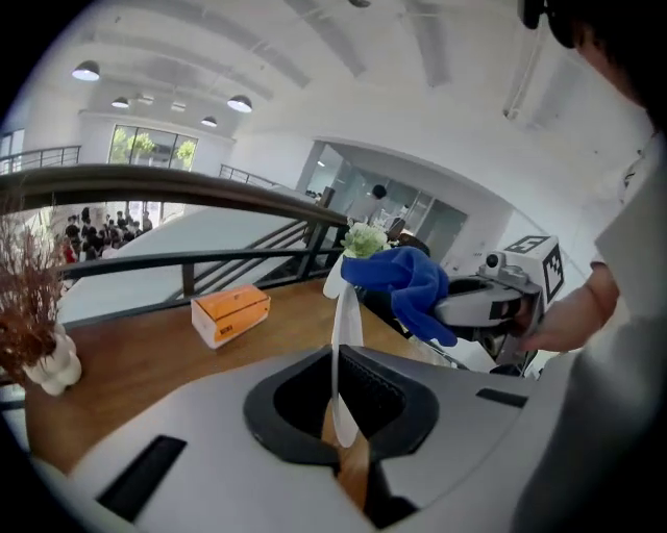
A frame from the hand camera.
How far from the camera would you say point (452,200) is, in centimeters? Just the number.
280
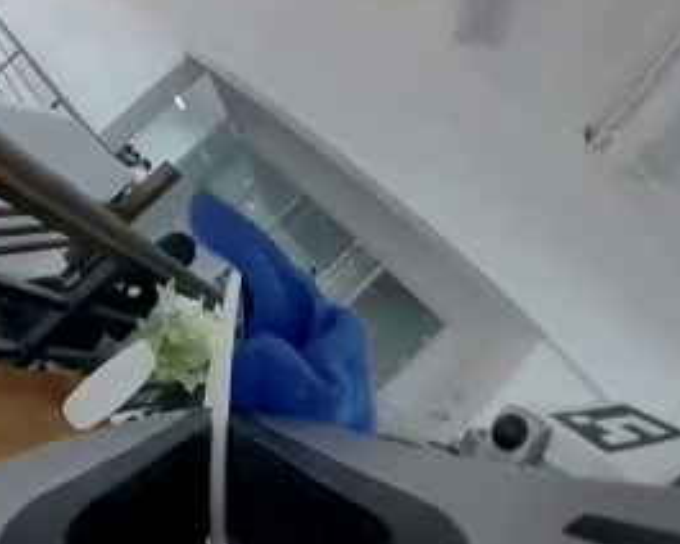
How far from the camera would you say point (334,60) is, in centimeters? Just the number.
279
